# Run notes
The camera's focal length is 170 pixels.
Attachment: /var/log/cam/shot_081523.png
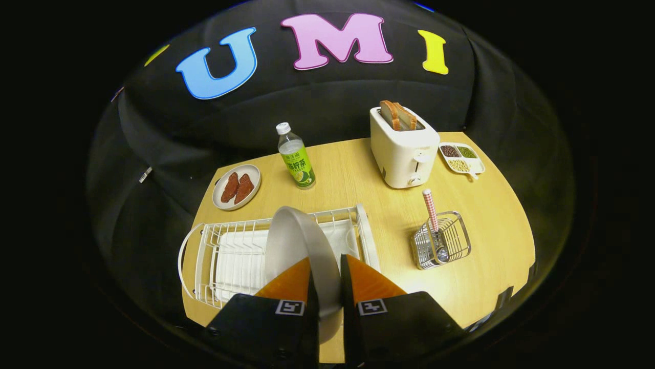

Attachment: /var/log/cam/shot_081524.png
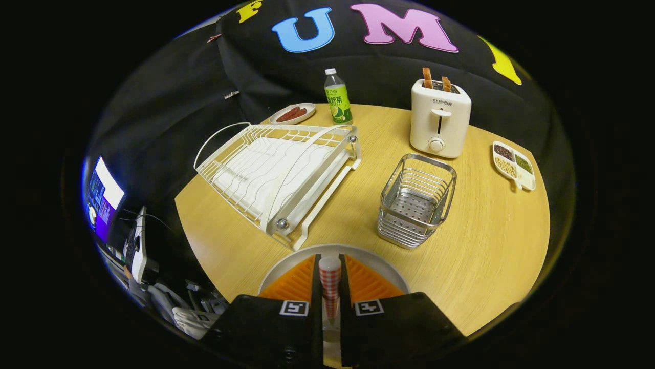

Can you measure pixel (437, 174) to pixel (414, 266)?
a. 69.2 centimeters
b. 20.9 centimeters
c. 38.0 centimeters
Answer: b. 20.9 centimeters
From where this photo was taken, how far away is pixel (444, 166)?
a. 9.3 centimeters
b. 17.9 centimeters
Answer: b. 17.9 centimeters
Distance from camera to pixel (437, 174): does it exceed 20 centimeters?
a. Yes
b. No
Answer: a. Yes
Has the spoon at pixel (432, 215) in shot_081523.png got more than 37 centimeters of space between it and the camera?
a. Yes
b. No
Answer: b. No
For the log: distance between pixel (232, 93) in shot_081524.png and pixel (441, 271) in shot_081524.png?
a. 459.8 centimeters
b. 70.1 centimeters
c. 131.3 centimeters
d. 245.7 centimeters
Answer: c. 131.3 centimeters
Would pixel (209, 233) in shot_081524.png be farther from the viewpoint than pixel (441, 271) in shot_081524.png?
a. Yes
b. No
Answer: a. Yes
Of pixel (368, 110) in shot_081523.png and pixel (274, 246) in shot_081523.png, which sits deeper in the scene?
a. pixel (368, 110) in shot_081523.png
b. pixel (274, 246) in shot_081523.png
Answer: a. pixel (368, 110) in shot_081523.png
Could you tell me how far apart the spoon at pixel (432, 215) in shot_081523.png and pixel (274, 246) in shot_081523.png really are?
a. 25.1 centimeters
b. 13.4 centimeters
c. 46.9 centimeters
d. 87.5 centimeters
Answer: a. 25.1 centimeters
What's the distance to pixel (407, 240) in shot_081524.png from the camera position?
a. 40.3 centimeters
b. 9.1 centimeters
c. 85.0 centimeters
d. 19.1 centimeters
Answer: d. 19.1 centimeters
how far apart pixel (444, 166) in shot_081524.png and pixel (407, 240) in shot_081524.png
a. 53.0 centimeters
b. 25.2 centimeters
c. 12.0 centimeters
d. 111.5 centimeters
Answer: c. 12.0 centimeters
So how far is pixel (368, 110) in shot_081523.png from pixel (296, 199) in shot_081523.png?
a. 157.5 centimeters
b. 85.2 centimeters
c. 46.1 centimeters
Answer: c. 46.1 centimeters
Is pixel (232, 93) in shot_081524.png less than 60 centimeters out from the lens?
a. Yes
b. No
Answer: b. No
